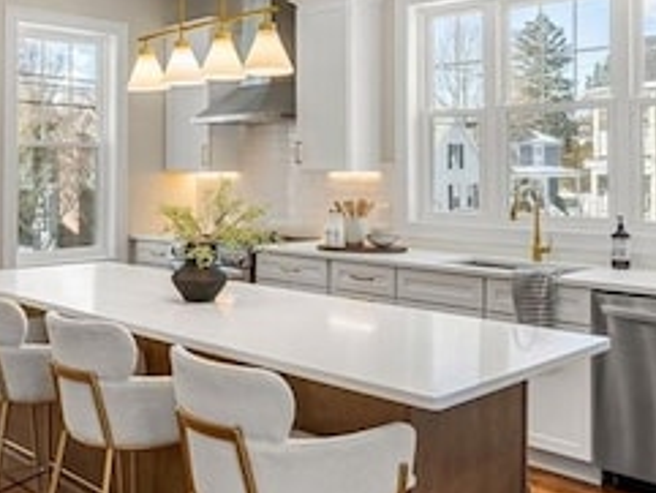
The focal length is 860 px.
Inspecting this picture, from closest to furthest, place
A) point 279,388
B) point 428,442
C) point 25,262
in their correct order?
point 279,388
point 428,442
point 25,262

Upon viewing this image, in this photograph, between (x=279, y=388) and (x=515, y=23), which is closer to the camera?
(x=279, y=388)

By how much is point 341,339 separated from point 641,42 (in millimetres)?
2624

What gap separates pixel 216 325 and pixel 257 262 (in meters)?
2.55

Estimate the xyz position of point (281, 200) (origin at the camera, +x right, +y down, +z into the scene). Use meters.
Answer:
(-0.33, -0.34, 5.93)

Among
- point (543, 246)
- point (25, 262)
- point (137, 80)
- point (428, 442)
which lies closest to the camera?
point (428, 442)

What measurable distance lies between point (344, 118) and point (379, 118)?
10.3 inches

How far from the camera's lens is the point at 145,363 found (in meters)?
3.20

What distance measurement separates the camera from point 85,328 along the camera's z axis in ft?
8.04

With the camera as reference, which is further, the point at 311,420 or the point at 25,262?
the point at 25,262

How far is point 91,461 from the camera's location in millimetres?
3506

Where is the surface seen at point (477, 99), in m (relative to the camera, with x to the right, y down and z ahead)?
(0.86, -0.87, 4.98)

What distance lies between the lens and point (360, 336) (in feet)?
8.72

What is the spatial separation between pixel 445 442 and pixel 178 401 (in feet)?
2.54

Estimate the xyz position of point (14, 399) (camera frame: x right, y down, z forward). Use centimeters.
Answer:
(-106, 51, 291)

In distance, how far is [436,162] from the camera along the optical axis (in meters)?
5.17

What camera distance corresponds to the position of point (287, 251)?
5.11 meters

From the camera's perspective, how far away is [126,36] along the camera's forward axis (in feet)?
20.0

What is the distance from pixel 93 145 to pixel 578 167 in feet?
11.1

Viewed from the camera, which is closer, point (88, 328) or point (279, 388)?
point (279, 388)

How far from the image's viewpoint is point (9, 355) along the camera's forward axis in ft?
9.38

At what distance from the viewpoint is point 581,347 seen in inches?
97.3

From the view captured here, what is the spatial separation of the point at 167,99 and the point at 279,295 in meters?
3.49
